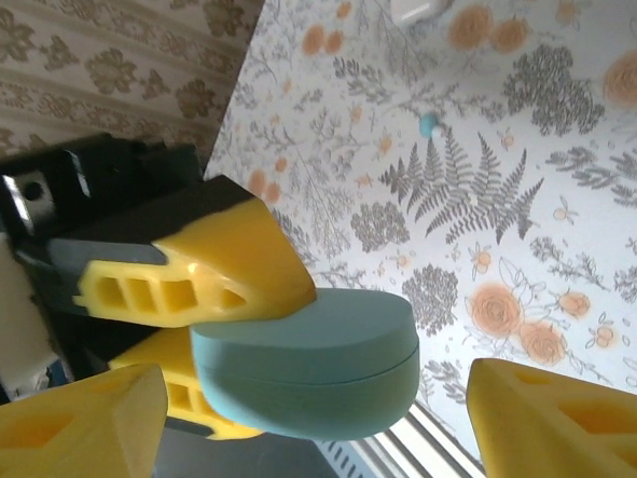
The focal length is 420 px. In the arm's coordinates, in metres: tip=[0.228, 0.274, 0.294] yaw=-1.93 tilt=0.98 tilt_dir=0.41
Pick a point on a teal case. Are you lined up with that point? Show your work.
Teal case: pixel (302, 363)
Where the gripper would land, going straight down: (316, 380)
Offset right in the picture ≈ 0.005 m, ignoring height (the point only appears left of the landing spot because of the viewpoint)
Offset up in the picture ≈ 0.005 m
Picture right, in the arm's axes = (cos(yaw), sin(yaw)) = (cos(-1.93), sin(-1.93)) = (-0.352, -0.936)
Picture up, in the arm's axes = (-sin(yaw), cos(yaw)) = (0.936, -0.352)
Move = offset right × picture right + offset up × picture up = 0.005 × (-0.352, -0.936) + 0.005 × (0.936, -0.352) = (0.003, -0.006) m
Goal = tip + move = (0.228, 0.274) + (0.003, -0.006) = (0.231, 0.268) m
Distance to move = √(0.003² + (-0.006)²) = 0.007 m
Lined up (within 0.02 m)? 0.007 < 0.02, so yes
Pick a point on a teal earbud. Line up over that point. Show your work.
Teal earbud: pixel (430, 125)
Where the gripper would land, going straight down: (316, 380)
Offset right in the picture ≈ -0.115 m, ignoring height (the point only appears right of the landing spot because of the viewpoint)
Offset up in the picture ≈ 0.180 m
Picture right, in the arm's axes = (cos(yaw), sin(yaw)) = (cos(-1.93), sin(-1.93)) = (-0.352, -0.936)
Picture up, in the arm's axes = (-sin(yaw), cos(yaw)) = (0.936, -0.352)
Move = offset right × picture right + offset up × picture up = -0.115 × (-0.352, -0.936) + 0.180 × (0.936, -0.352) = (0.209, 0.044) m
Goal = tip + move = (0.228, 0.274) + (0.209, 0.044) = (0.437, 0.318) m
Distance to move = √(0.209² + 0.044²) = 0.214 m
Lined up before the move (within 0.02 m)? 0.214 ≥ 0.02, so no
